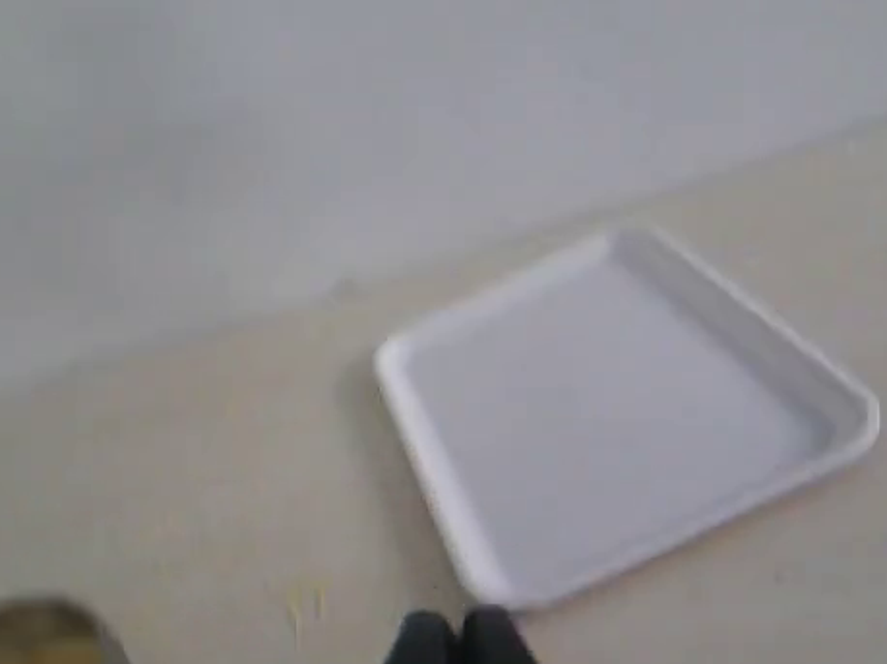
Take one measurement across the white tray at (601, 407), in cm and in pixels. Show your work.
Actual size: about 20.1 cm
Edge pixels: (423, 491), (780, 321)
Size in pixels = sqrt((780 - 423)^2 + (491 - 321)^2) = 395 px
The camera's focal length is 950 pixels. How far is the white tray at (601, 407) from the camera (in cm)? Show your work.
Depth = focal length * actual size / size in pixels = 950 * 20.1 / 395 = 48.3 cm
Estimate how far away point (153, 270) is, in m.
0.69
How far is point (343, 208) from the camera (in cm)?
65.0
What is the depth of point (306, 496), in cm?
52.7
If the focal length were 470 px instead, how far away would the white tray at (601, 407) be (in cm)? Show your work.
Depth = focal length * actual size / size in pixels = 470 * 20.1 / 395 = 23.9 cm
